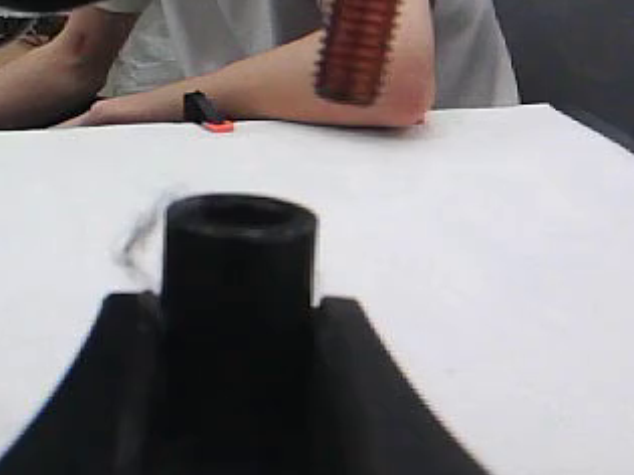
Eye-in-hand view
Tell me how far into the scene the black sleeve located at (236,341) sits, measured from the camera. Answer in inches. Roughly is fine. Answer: 4 in or so.
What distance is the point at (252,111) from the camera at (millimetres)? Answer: Estimated at 668 mm.
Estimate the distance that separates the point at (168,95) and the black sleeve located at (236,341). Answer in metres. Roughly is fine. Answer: My estimate is 0.59 m.
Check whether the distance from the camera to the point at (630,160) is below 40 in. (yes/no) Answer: yes
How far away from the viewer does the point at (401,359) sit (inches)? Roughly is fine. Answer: 17 in from the camera.
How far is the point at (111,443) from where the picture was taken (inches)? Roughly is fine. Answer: Somewhere near 3 in.
